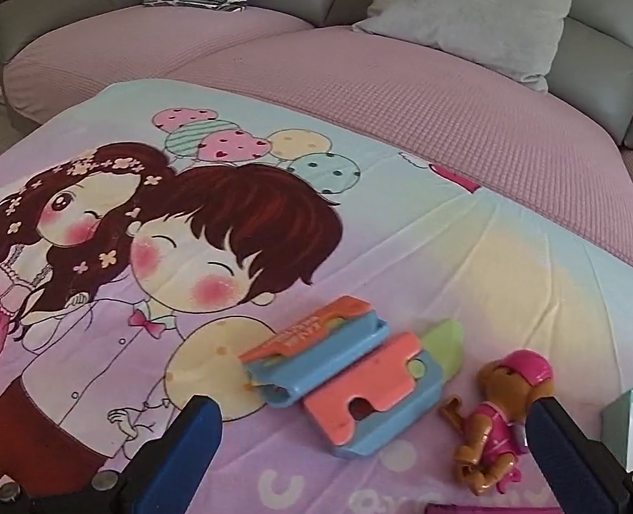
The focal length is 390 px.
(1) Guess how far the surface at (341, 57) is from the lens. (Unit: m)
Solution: 0.554 metres.
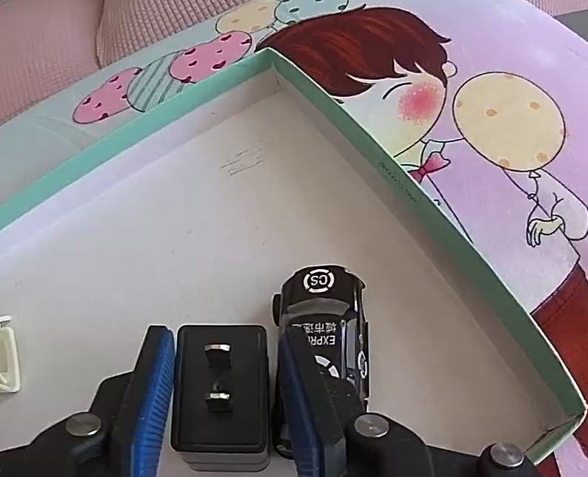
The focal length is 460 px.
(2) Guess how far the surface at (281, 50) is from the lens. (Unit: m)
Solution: 0.279 metres.
